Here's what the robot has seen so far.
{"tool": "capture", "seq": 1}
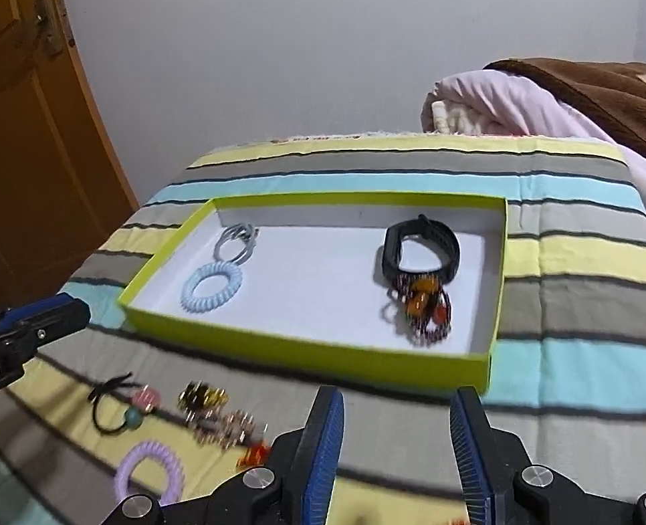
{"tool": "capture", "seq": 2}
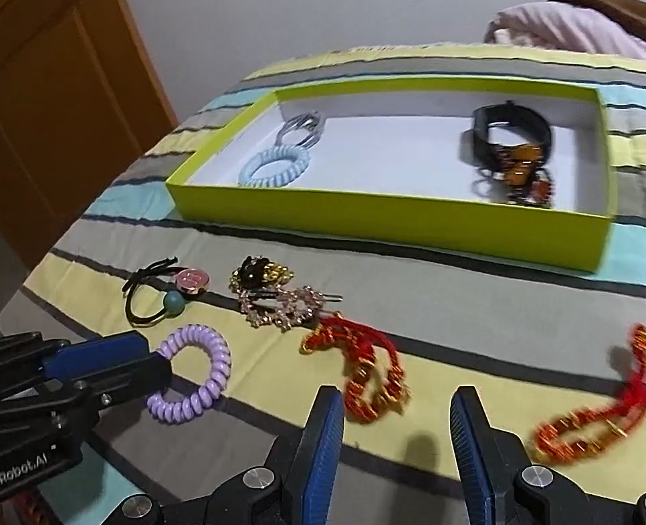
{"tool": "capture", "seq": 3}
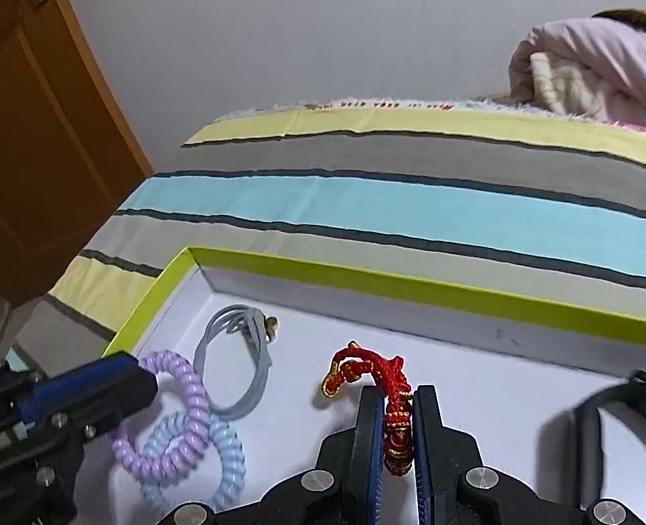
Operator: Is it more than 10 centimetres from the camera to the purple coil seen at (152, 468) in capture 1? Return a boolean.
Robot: True
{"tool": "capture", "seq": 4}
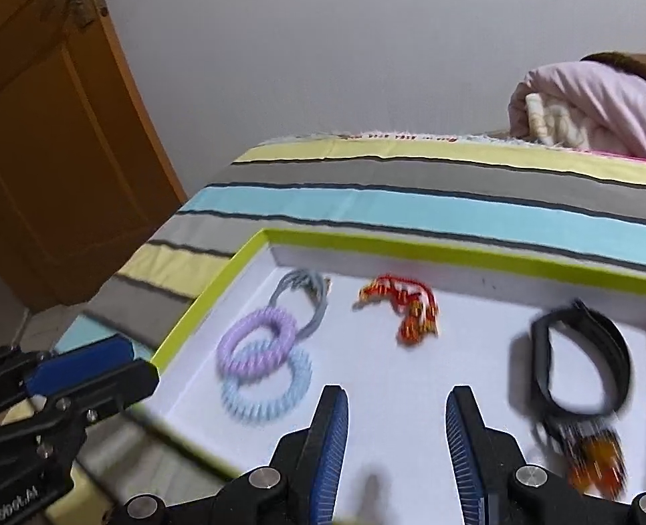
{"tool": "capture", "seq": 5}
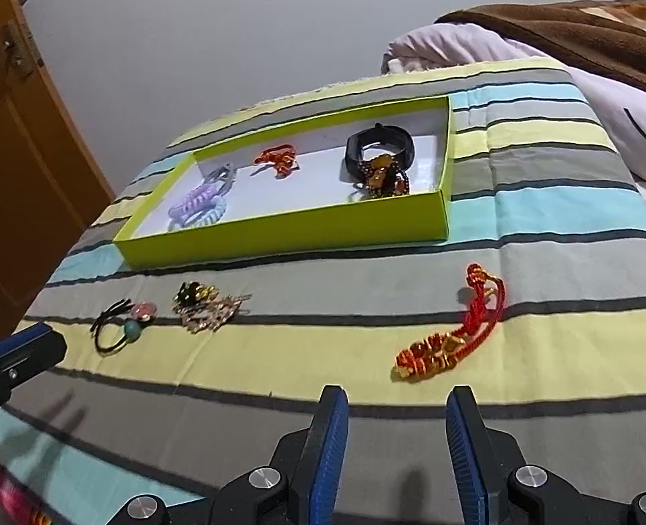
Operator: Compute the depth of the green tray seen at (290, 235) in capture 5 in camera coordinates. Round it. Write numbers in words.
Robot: Twenty-six centimetres.
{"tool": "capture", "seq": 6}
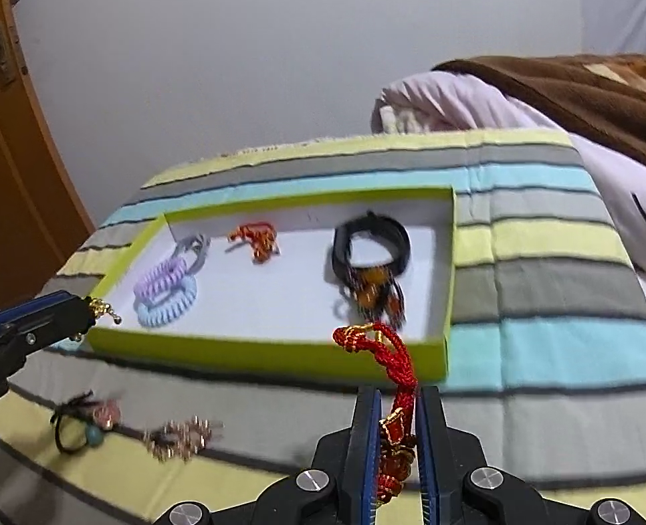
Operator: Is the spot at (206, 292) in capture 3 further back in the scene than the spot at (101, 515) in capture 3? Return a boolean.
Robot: True
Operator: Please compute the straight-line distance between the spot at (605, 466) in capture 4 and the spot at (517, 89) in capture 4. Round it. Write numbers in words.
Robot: Sixty-eight centimetres.
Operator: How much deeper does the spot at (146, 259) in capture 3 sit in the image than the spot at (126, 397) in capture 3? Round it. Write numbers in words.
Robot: Thirteen centimetres.
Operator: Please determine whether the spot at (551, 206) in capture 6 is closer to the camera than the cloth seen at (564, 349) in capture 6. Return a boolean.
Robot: False
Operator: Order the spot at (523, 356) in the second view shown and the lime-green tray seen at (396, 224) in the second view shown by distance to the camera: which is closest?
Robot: The spot at (523, 356) in the second view shown.
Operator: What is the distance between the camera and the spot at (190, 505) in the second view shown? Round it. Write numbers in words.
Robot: Seven centimetres.
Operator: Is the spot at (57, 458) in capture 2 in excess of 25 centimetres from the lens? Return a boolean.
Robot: False
